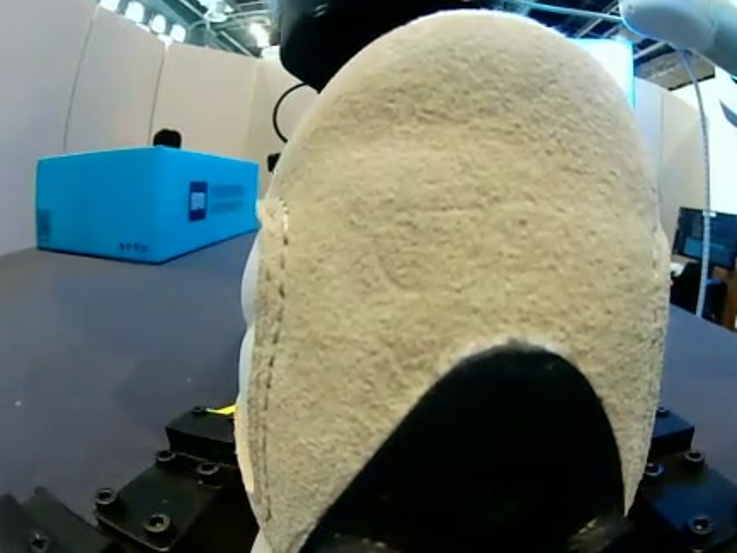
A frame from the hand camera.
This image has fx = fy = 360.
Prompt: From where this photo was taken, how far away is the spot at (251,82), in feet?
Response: 7.8

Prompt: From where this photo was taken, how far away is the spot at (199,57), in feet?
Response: 6.7

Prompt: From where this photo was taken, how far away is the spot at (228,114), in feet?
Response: 7.6

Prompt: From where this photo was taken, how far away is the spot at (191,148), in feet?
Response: 7.3

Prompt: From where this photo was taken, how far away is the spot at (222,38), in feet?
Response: 14.0

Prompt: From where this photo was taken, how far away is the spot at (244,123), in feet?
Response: 8.0

